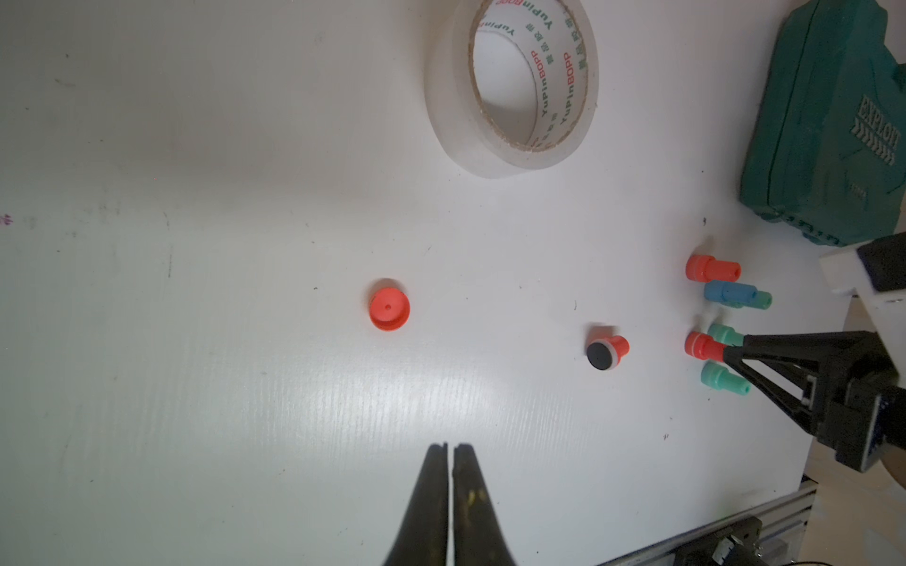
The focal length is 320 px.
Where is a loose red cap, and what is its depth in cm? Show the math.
Pixel: (389, 308)
Edges: (389, 287), (389, 331)
Apparent span = 331 − 287 = 44 px
Physical span ≈ 2.7 cm
Depth = focal length × physical span ÷ apparent span = 320 × 2.7 ÷ 44 = 19.6 cm
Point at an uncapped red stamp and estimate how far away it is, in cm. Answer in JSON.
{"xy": [607, 352], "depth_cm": 26.8}
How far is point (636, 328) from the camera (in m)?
0.309
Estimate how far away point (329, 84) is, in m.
0.177
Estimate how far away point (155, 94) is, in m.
0.150
